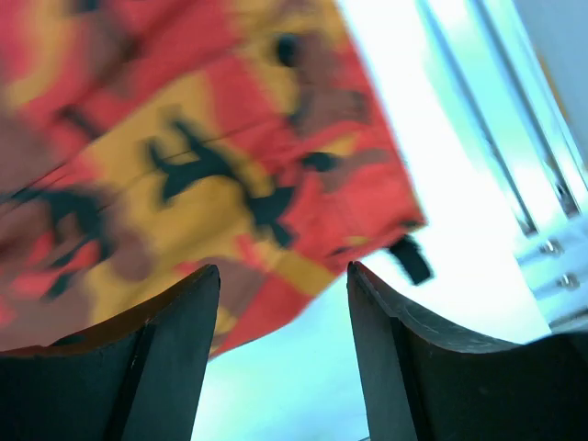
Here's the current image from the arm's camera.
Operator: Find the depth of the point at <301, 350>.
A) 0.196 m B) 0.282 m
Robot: B) 0.282 m
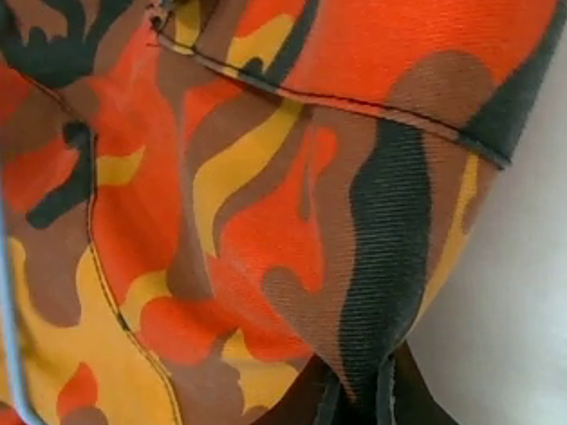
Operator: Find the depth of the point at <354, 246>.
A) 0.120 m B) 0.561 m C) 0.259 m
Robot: A) 0.120 m
